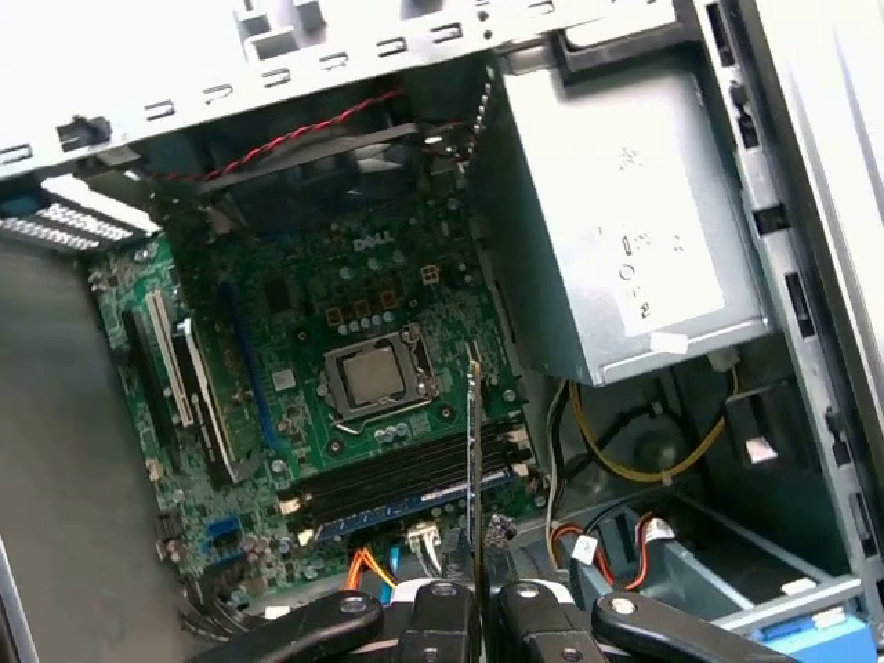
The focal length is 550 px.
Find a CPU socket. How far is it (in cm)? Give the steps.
Position in the image: (376, 376)
Endpoints: (326, 392), (428, 360)
Size in pixels = √((428 − 326)² + (392 − 360)²) = 107 px
Actual size ≈ 6.8 cm
Depth = focal length × actual size / size in pixels = 550 × 6.8 / 107 = 35.0 cm
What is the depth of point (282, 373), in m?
0.35
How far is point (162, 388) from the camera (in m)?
0.34
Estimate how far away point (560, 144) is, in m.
0.22
